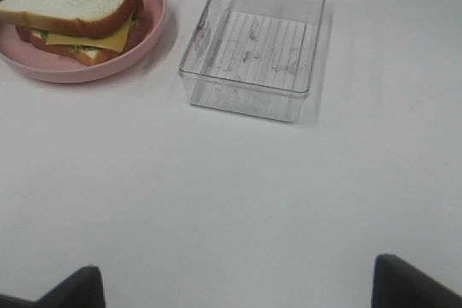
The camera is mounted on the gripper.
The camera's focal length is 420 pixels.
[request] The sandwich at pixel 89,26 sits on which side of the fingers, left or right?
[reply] left
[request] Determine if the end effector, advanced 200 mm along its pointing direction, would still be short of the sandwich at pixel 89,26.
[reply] yes
